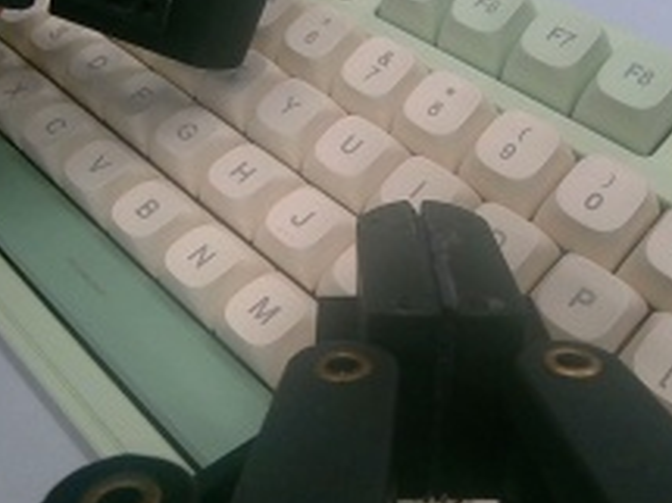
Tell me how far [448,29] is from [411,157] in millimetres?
34

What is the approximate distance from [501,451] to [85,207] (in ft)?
0.360

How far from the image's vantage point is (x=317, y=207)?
0.138 metres

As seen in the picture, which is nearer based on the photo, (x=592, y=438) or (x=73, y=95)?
(x=592, y=438)

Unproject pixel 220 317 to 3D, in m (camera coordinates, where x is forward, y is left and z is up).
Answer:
(0.129, 0.022, -0.012)

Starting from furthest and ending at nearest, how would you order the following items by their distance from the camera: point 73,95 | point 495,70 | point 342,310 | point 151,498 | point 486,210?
point 73,95 → point 495,70 → point 486,210 → point 342,310 → point 151,498

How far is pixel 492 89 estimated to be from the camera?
15.0 cm

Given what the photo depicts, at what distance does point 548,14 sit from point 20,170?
0.125 metres

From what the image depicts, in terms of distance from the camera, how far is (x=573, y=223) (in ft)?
0.405

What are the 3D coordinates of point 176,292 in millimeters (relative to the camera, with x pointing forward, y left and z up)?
(137, 31, -8)

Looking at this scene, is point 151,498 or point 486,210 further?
point 486,210

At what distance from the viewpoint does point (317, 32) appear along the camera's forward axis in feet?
0.526

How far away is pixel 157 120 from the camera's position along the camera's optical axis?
0.158m

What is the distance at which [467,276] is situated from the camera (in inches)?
3.41

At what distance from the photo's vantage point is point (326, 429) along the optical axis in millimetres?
64

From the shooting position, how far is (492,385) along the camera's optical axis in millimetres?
79

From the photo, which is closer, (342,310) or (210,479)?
(210,479)

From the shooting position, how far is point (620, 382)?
6.9cm

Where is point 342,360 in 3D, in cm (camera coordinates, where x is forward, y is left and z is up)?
(7.5, -0.1, -1.2)

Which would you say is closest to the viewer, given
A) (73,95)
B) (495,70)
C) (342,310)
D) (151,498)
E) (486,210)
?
(151,498)

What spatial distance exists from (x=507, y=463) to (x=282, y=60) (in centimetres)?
11.6

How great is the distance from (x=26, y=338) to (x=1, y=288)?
0.015 m
